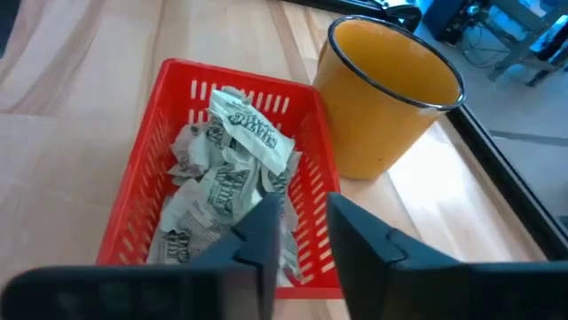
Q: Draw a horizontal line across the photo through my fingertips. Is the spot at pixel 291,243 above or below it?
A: Below.
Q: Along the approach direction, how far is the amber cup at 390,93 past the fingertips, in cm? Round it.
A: 8 cm.
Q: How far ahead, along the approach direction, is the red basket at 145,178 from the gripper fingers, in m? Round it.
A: 0.04 m.
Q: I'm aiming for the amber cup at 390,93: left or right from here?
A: Right.
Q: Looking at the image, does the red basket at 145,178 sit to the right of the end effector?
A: Nope.
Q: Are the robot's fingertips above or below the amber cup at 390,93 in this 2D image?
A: Below.
